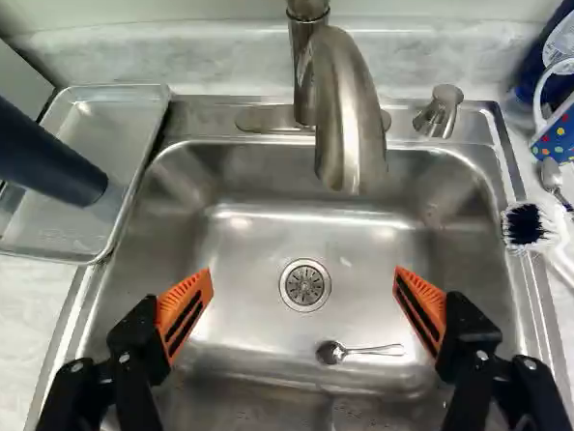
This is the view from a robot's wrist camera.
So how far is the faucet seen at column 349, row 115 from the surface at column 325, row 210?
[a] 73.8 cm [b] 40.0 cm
b
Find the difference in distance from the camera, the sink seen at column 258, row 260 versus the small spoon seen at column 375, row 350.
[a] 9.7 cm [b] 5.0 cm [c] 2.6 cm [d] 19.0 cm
a
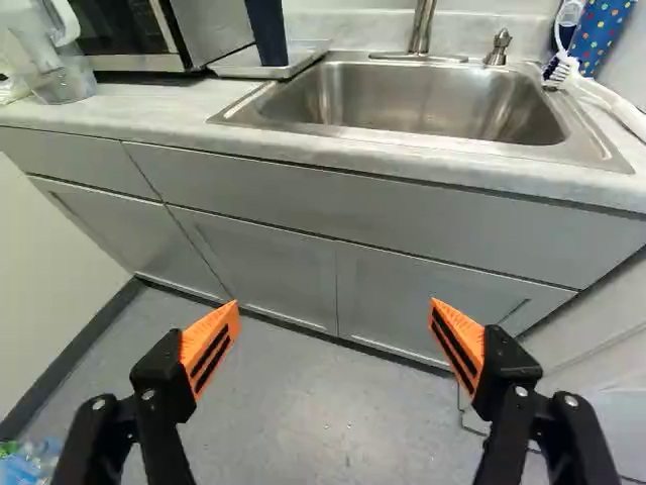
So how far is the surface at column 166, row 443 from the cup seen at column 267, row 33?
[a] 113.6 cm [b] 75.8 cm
b
